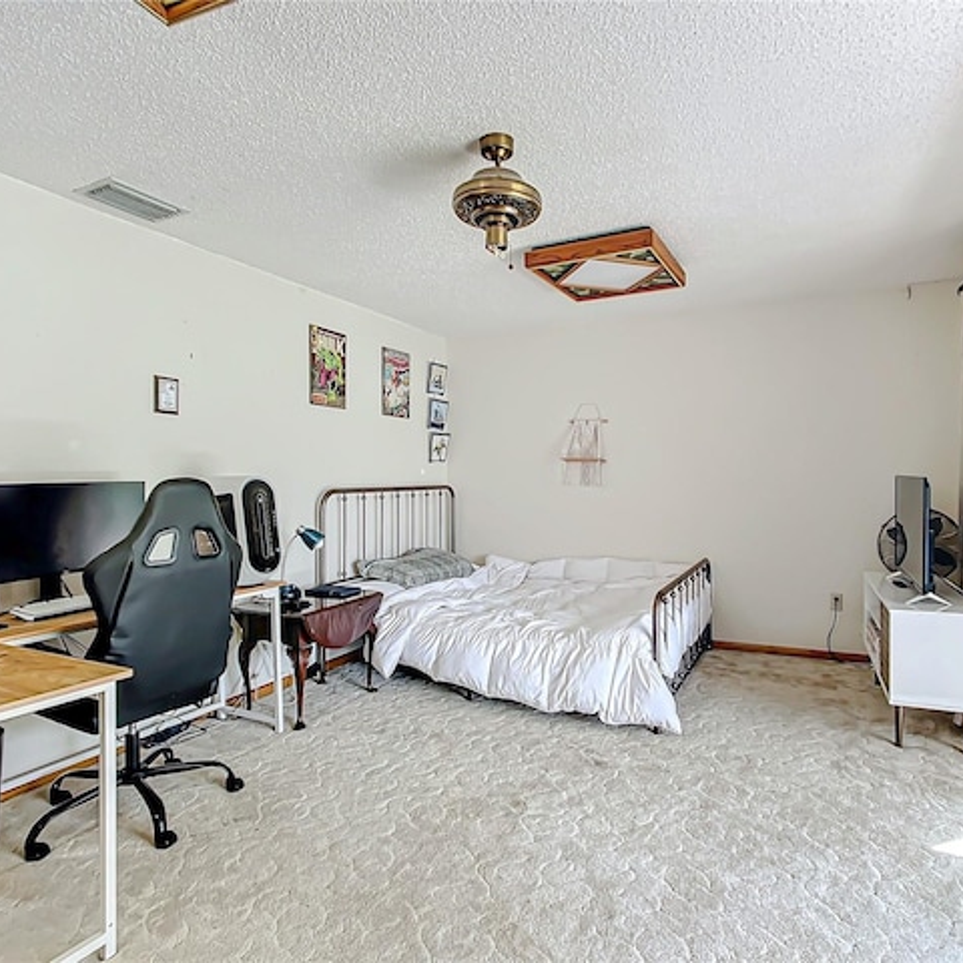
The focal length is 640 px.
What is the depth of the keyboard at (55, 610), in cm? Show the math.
Endpoints: (12, 616), (90, 599)
Physical size ~ 29.2 cm
Apparent size = sqrt((90 - 12)**2 + (616 - 599)**2) = 80 px
Distance = focal length * physical size / apparent size = 640 * 29.2 / 80 = 233.6 cm
